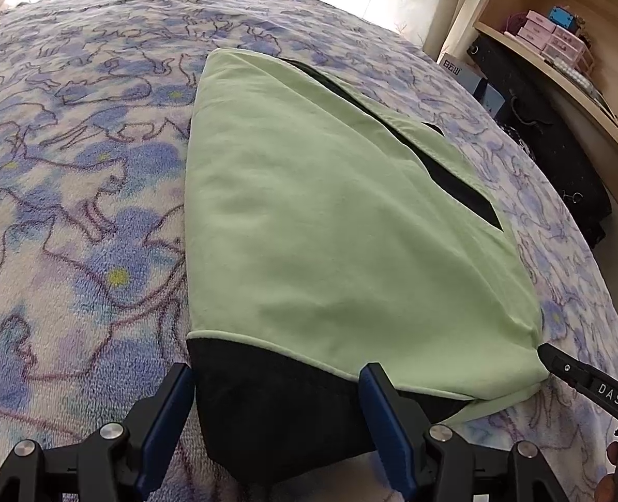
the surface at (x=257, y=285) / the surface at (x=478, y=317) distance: 0.140 meters.
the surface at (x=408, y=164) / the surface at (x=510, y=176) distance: 0.317 meters.
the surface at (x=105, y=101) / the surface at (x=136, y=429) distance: 0.306 meters.
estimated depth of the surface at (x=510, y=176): 0.433 meters.
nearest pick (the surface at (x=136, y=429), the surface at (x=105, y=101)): The surface at (x=136, y=429).
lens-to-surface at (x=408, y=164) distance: 0.242 meters.
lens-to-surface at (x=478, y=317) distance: 0.175 meters.
